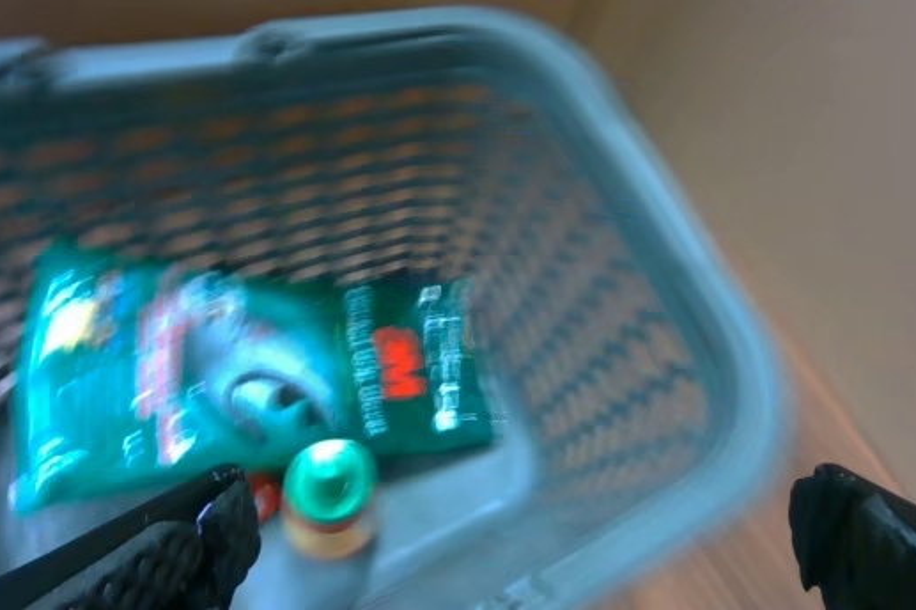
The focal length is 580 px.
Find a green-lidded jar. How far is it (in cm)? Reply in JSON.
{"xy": [332, 474], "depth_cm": 32.6}
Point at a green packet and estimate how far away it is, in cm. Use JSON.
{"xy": [199, 369], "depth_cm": 34.0}
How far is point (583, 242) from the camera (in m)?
0.360
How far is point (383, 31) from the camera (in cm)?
30.8
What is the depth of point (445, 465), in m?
0.451
